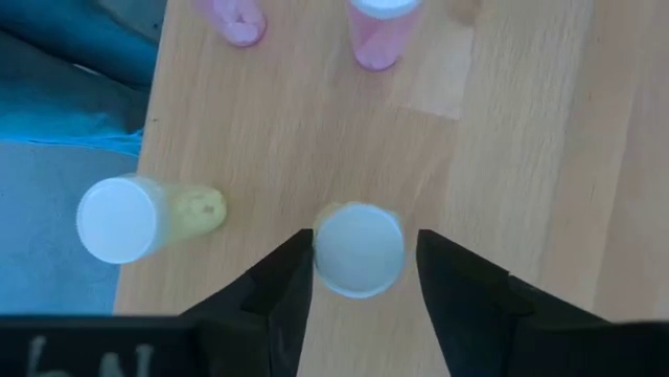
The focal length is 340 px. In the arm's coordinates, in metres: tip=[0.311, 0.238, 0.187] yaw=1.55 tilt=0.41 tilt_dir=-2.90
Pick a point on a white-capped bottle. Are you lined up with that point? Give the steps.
White-capped bottle: at (359, 249)
Spot straight below the gripper: (365, 241)
Offset right in the image ≈ -0.002 m
Offset up in the image ≈ 0.001 m
Image right, in the arm's axes = (cos(yaw), sin(yaw)) = (cos(1.55), sin(1.55)) = (0.021, 1.000)
Image up, in the arm's axes = (-sin(yaw), cos(yaw)) = (-1.000, 0.021)
Move = offset right × image right + offset up × image up = -0.002 × (0.021, 1.000) + 0.001 × (-1.000, 0.021) = (-0.001, -0.002) m
Target = tip + move = (0.311, 0.238) + (-0.001, -0.002) = (0.310, 0.236) m
Length of the move = √((-0.001)² + (-0.002)²) = 0.002 m
Lined up (within 0.02 m)? 0.002 < 0.02, so yes
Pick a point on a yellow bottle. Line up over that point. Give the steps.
Yellow bottle: at (132, 218)
Spot straight below the gripper: (365, 241)
Offset right in the image ≈ -0.068 m
Offset up in the image ≈ 0.009 m
Image right, in the arm's axes = (cos(yaw), sin(yaw)) = (cos(1.55), sin(1.55)) = (0.021, 1.000)
Image up, in the arm's axes = (-sin(yaw), cos(yaw)) = (-1.000, 0.021)
Move = offset right × image right + offset up × image up = -0.068 × (0.021, 1.000) + 0.009 × (-1.000, 0.021) = (-0.010, -0.068) m
Target = tip + move = (0.311, 0.238) + (-0.010, -0.068) = (0.301, 0.170) m
Length of the move = √((-0.010)² + (-0.068)²) = 0.069 m
Lined up already (within 0.02 m)? 0.069 ≥ 0.02, so no
